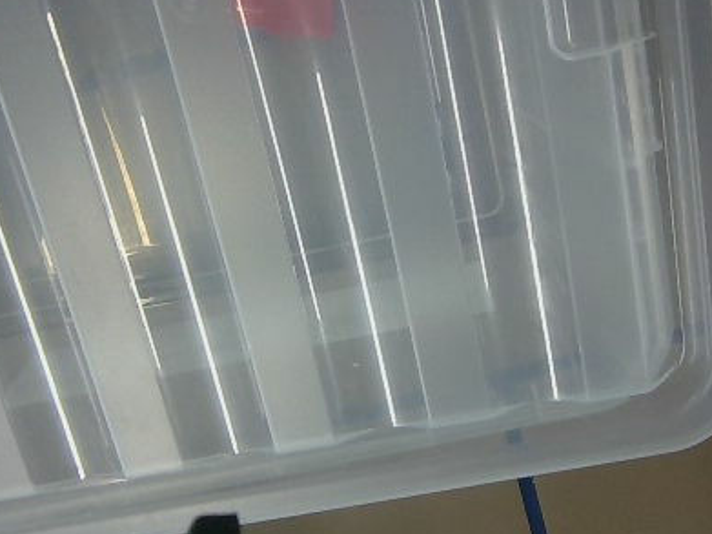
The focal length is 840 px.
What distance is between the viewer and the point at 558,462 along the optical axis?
1.113 ft

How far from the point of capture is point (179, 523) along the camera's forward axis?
36.3cm

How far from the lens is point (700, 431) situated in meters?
0.325

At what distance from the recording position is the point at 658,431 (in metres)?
0.330

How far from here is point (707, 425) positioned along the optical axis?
1.063ft

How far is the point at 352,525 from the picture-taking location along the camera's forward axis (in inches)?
22.02
